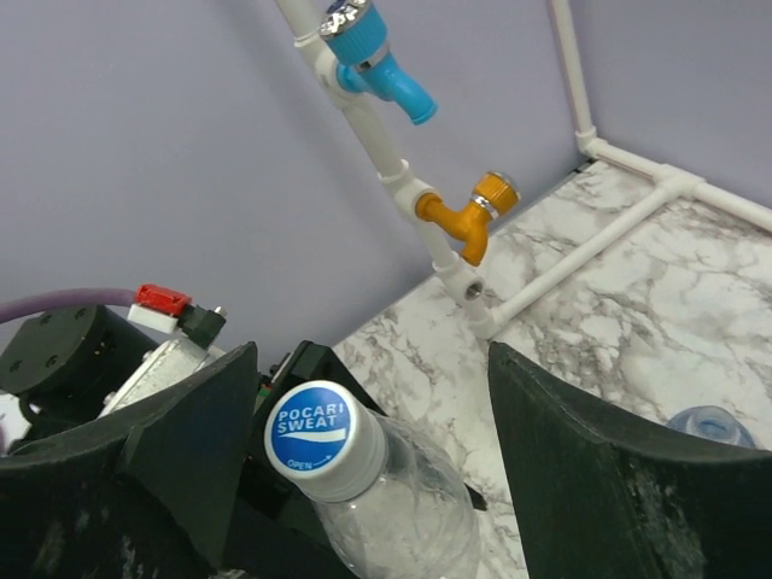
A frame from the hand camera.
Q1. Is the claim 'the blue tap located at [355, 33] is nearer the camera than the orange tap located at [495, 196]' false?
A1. no

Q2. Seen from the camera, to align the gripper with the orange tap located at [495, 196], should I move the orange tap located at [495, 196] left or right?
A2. left

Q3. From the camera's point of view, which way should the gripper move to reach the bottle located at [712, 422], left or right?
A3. right

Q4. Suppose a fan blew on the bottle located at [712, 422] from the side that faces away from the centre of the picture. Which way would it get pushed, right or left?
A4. left

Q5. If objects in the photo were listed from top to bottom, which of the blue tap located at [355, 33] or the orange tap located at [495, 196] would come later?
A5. the orange tap

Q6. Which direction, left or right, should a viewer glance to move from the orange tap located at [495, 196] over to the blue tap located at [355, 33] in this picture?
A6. left

